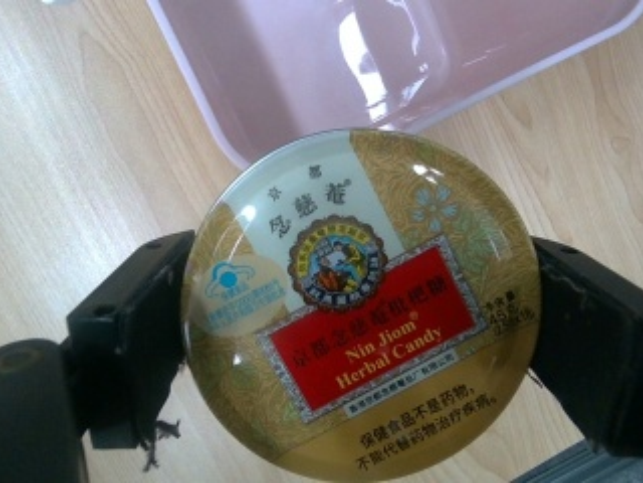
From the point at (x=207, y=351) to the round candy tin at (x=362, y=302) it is 0.03m.
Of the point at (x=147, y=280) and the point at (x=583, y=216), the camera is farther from the point at (x=583, y=216).
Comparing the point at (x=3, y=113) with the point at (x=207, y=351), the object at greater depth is the point at (x=3, y=113).
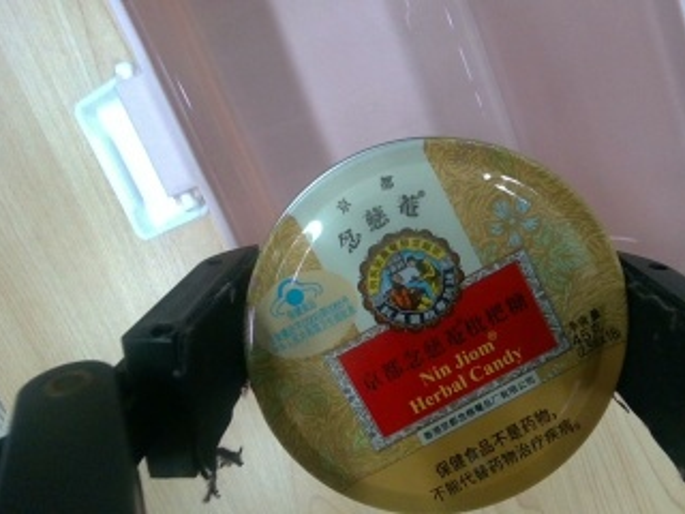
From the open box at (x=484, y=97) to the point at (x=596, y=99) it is 0.07m.
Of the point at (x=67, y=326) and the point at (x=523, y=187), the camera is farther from the point at (x=67, y=326).
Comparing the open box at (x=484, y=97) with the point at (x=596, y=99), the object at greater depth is the open box at (x=484, y=97).
